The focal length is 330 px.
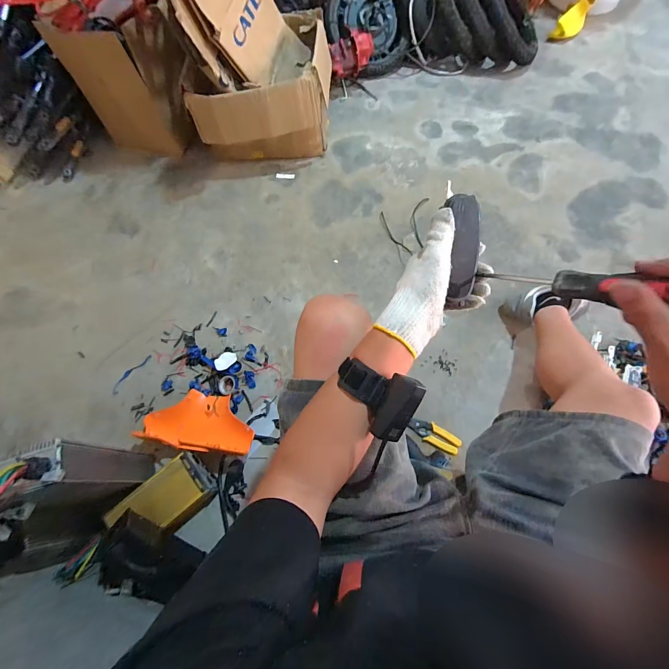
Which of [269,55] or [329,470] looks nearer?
[329,470]

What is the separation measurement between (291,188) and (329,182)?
0.15 metres

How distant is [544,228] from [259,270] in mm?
972

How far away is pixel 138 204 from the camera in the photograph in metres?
1.20

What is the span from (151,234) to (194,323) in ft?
1.27

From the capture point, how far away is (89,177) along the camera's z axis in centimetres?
127.4

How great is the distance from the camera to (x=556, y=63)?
1492 mm

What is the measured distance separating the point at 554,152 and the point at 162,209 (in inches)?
58.97

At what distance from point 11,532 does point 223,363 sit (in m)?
0.51

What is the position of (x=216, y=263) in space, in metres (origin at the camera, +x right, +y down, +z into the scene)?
(-0.385, -0.232, 1.066)

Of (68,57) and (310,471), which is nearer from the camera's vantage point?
(310,471)

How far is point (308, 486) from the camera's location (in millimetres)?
330

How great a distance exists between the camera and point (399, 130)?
1.32 m

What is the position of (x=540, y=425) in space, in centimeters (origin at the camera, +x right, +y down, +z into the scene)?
(35.3, 15.6, 55.9)

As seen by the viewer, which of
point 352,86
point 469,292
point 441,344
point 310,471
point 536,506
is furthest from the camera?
point 352,86

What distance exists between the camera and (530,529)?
0.42m

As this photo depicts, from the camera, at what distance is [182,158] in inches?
51.90

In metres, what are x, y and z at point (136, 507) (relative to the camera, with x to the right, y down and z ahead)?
(-0.434, 0.378, 0.713)

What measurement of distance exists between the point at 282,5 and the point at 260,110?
84.4 cm

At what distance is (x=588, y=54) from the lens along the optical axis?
151.8 cm

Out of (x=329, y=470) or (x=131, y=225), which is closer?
(x=329, y=470)

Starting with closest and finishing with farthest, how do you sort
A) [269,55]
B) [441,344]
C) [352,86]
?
[441,344] < [269,55] < [352,86]

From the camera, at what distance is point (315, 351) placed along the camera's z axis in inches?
16.49
